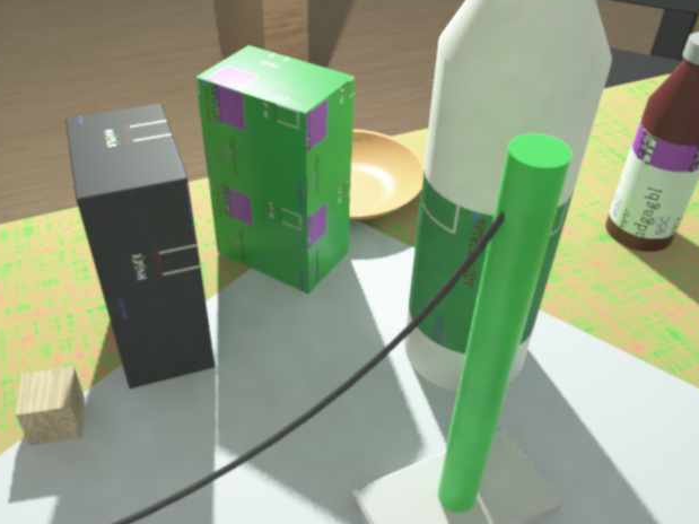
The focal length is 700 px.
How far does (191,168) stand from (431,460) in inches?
67.84

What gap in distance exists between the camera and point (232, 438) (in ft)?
1.507

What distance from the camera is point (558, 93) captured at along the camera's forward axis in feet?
1.127

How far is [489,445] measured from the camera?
1.220 ft

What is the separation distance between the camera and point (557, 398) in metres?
0.494

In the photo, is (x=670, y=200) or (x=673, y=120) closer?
(x=673, y=120)

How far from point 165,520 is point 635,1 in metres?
1.504

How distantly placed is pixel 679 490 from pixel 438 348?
0.167 metres

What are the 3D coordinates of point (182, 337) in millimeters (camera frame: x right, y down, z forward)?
(-113, 51, 471)

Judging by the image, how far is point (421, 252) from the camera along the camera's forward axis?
1.469 ft

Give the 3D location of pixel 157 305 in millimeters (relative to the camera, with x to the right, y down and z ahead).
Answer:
(-123, 28, 446)

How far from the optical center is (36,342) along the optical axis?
0.516 m

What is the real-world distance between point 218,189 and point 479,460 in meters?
0.291

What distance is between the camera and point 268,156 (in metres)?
0.496

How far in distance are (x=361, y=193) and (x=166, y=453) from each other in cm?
31.1

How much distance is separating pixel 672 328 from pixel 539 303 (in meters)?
0.152

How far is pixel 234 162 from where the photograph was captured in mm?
519

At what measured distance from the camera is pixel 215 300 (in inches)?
21.83

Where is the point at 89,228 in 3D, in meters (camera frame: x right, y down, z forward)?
(-0.147, -0.019, 0.391)
